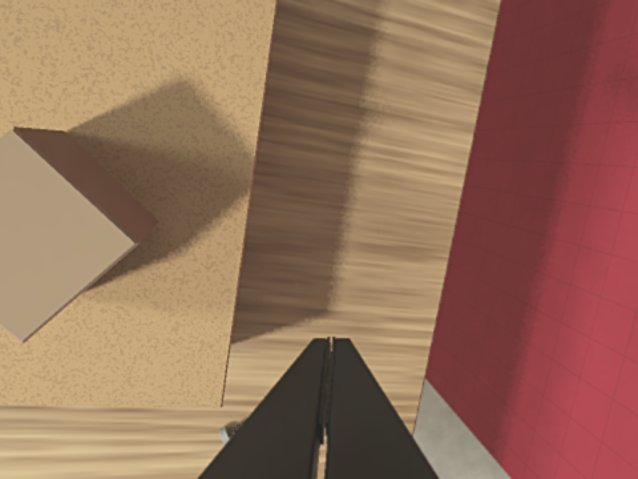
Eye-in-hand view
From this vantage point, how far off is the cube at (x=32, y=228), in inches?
~5.4 in
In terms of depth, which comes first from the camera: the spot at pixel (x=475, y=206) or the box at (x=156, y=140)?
The box at (x=156, y=140)
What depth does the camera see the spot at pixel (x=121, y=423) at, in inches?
~10.3 in
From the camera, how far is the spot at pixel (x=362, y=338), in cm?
~28.1 cm
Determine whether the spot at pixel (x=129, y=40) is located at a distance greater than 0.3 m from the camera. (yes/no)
No
